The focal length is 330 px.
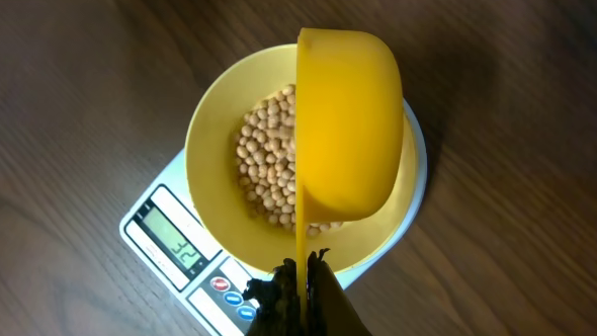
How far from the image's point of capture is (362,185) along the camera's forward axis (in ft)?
0.310

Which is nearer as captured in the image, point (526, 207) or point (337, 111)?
point (337, 111)

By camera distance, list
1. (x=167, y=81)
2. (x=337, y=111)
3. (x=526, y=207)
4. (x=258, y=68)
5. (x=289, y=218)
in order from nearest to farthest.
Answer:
(x=337, y=111)
(x=258, y=68)
(x=289, y=218)
(x=526, y=207)
(x=167, y=81)

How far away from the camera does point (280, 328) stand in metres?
0.065

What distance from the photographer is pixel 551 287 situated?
9.11 inches

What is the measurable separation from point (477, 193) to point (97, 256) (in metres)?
0.306

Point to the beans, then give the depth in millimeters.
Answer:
(267, 163), 204 millimeters

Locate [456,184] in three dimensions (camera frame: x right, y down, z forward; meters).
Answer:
(0.114, 0.012, 0.236)

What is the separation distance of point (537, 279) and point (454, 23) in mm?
190

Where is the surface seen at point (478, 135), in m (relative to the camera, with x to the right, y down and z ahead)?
(0.127, -0.023, 0.233)

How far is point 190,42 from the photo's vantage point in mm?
256

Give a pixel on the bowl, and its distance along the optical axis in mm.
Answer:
[210, 163], 188 mm

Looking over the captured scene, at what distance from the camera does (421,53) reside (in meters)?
0.235

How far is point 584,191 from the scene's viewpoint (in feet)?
0.742

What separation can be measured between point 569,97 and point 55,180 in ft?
1.313

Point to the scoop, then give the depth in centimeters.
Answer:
(347, 123), 9.1 centimeters

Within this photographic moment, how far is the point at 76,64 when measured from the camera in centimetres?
26.8

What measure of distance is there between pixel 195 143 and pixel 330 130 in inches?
4.26

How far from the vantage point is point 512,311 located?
9.27 inches

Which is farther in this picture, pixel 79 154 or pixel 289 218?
pixel 79 154
